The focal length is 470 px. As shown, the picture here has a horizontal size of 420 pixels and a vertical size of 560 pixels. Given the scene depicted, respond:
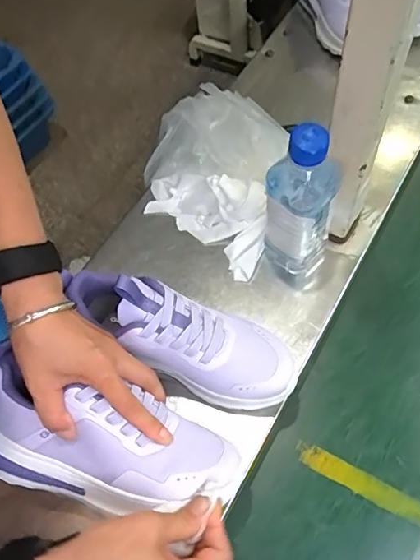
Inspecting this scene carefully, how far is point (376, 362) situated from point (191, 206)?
0.268m

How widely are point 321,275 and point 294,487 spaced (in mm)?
226

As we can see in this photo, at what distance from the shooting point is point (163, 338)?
386mm

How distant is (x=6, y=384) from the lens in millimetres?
367

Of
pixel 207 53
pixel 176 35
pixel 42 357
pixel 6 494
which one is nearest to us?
pixel 42 357

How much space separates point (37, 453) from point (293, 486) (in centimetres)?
22.4

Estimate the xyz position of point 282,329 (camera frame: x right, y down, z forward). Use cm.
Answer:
(7.4, 5.1, 47.2)

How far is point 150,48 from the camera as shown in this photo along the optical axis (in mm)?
1863

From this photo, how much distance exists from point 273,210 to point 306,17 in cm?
41.8

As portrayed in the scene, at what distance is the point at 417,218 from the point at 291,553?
1.296 ft

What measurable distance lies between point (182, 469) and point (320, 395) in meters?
0.172

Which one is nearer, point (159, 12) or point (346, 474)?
point (346, 474)

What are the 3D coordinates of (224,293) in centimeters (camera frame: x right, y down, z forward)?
(1.6, 1.5, 50.3)

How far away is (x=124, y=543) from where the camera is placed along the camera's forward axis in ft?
0.937

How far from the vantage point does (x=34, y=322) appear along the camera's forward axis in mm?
347

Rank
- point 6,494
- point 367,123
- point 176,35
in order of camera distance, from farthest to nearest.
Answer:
point 176,35
point 6,494
point 367,123

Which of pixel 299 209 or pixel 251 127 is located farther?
pixel 251 127

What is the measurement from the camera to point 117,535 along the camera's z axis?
28.9cm

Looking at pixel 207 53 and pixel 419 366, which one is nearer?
pixel 419 366

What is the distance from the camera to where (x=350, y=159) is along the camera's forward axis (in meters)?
0.413

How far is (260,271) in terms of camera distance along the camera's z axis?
0.507 meters

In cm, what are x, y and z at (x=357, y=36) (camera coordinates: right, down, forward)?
(10.1, -16.4, 32.7)

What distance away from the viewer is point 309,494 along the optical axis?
409 mm
